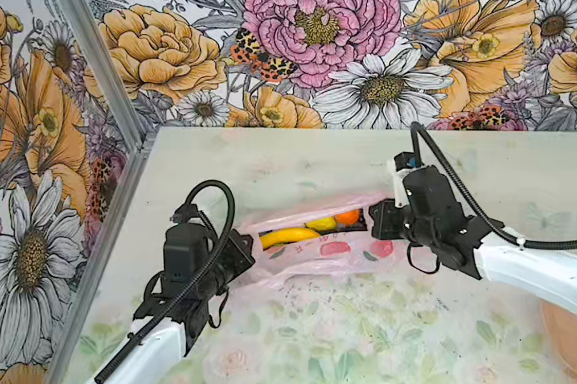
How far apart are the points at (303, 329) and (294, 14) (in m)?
0.641
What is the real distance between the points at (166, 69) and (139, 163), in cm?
24.9
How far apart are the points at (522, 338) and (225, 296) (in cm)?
54.7
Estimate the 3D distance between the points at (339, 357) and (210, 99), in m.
0.695
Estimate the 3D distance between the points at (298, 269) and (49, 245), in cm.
49.7
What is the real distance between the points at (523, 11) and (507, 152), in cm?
35.4
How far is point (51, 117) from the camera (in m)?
0.928
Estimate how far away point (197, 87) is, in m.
1.170
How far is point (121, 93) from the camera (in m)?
1.149
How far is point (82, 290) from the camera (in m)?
1.020
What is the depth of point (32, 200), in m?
0.871
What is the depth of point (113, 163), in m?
1.171
